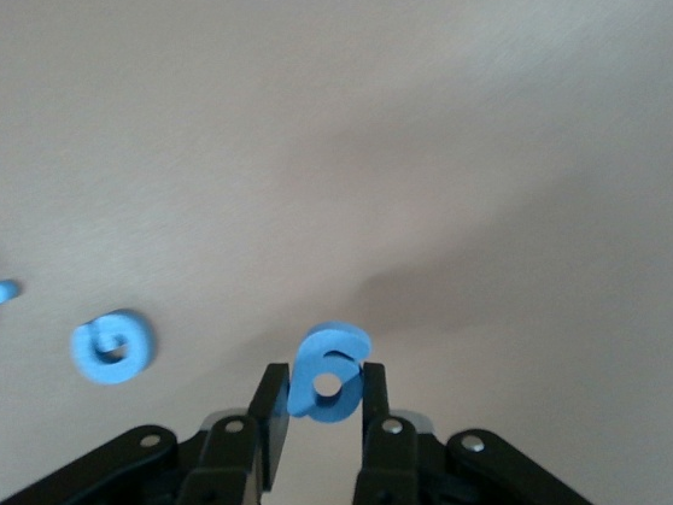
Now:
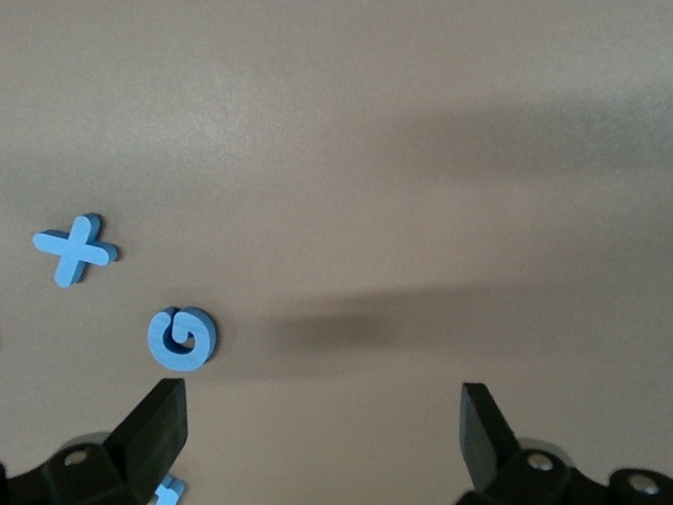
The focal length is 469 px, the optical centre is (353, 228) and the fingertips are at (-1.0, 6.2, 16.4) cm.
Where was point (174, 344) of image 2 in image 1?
[103, 354]
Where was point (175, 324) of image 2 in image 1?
[97, 334]
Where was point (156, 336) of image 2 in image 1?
[80, 352]
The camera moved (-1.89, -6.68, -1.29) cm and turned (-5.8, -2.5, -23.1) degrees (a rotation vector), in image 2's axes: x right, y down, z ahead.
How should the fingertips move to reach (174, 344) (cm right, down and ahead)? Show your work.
Same point in image 1: (103, 354)
Lens distortion: small
Corrected for the turn = (103, 354) rotated by (5.8, 2.5, 23.1) degrees = (112, 204)
Disparity in y = 204 - 344 = -140 px
Pixels from centre = 204 - 228 = -24 px
Depth = (focal length · move down - pixels from centre · move ahead) / disparity = (469 · (-6.68) - (-24) · (-1.29)) / (-140) = (-3132.92 - 30.96) / (-140) = -3163.88 / (-140) = 22.6 cm
Right of the camera = (x - centre x) · depth / focal length = (174 - 353) · 22.6 / 469 = -8.6 cm
Down from the camera = (y - centre y) · depth / focal length = (344 - 228) · 22.6 / 469 = 5.6 cm
From the fingertips = (right, down, depth) - fingertips = (-8.6, 5.6, 22.6) - (-1.0, 6.2, 16.4) = (-7.6, -0.6, 6.2) cm
Between the fingers? no
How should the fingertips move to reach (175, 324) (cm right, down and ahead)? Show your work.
Same point in image 1: (97, 334)
Lens distortion: small
Corrected for the turn = (97, 334) rotated by (5.8, 2.5, 23.1) degrees = (113, 183)
Disparity in y = 183 - 324 = -141 px
Pixels from centre = 183 - 228 = -45 px
Depth = (focal length · move down - pixels from centre · move ahead) / disparity = (469 · (-6.68) - (-45) · (-1.29)) / (-141) = (-3132.92 - 58.05) / (-141) = -3190.97 / (-141) = 22.6 cm
Right of the camera = (x - centre x) · depth / focal length = (175 - 353) · 22.6 / 469 = -8.6 cm
Down from the camera = (y - centre y) · depth / focal length = (324 - 228) · 22.6 / 469 = 4.6 cm
From the fingertips = (right, down, depth) - fingertips = (-8.6, 4.6, 22.6) - (-1.0, 6.2, 16.4) = (-7.6, -1.6, 6.2) cm
Between the fingers? no
